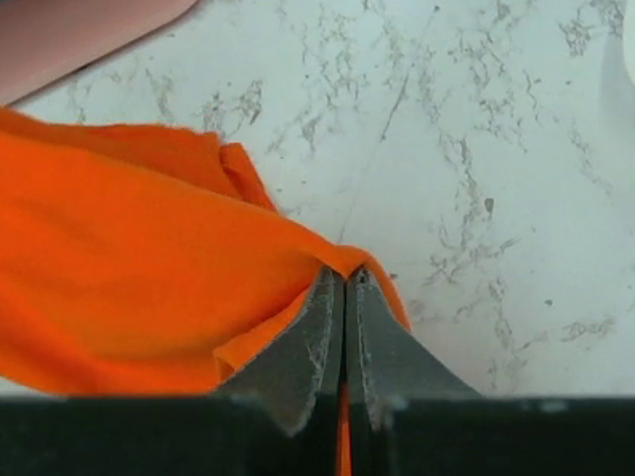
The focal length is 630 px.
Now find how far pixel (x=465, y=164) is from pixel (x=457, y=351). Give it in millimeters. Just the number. 167
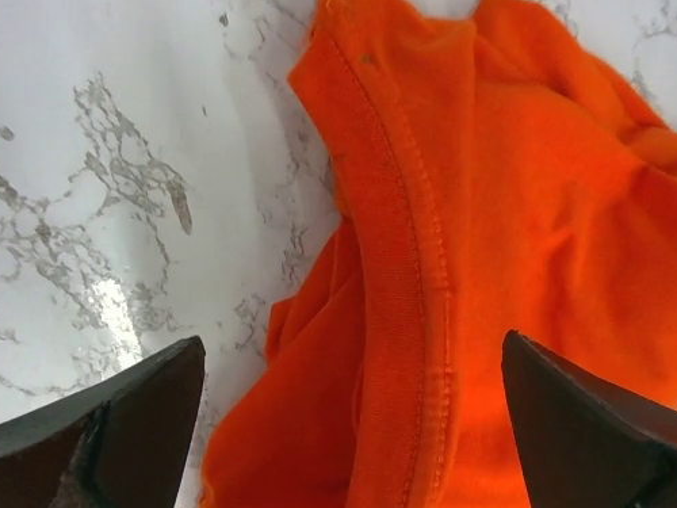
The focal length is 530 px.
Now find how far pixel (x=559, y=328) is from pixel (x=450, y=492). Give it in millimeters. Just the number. 77
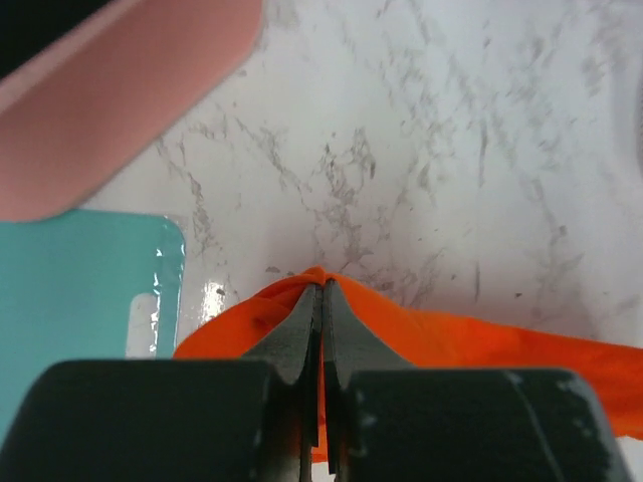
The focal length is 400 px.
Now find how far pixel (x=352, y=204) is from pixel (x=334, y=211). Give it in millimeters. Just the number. 23
